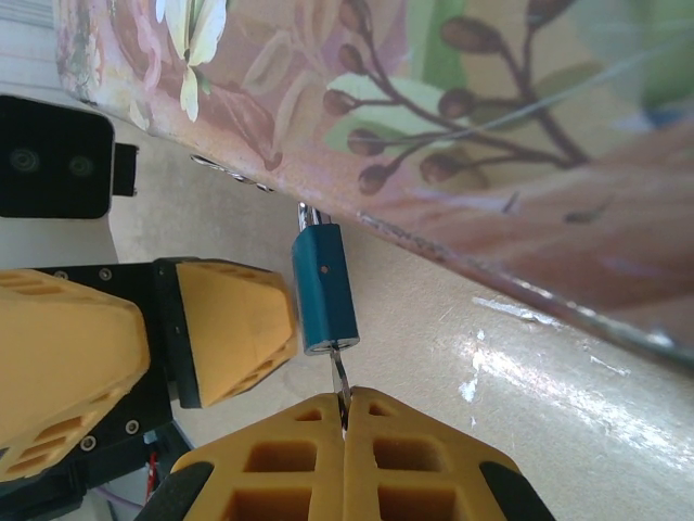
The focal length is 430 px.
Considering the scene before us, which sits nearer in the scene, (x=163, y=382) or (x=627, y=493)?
(x=627, y=493)

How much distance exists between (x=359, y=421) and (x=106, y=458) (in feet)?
1.31

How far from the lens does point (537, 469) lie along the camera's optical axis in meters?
0.12

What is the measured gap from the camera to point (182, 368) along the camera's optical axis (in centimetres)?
17.1

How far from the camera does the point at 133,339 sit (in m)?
0.10

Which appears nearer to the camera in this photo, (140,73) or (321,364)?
(140,73)

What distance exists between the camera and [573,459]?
11.5 centimetres

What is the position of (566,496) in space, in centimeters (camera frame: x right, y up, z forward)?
(6.2, -6.6, 11.8)

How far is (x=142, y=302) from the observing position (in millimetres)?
174

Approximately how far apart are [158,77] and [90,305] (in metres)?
0.05

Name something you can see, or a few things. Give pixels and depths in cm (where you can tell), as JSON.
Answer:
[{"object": "padlock", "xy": [326, 287], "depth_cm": 9.5}, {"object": "key", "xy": [342, 380]}]

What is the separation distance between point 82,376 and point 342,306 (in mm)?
58

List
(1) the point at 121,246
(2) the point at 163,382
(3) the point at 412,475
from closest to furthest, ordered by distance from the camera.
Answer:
(3) the point at 412,475 → (2) the point at 163,382 → (1) the point at 121,246

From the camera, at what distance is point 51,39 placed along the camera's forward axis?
1.783 ft

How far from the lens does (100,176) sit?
16.7 centimetres

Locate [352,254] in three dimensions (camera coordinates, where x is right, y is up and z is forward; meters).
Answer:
(0.003, 0.001, 0.174)

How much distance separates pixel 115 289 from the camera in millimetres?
166

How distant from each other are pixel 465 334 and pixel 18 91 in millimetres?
648
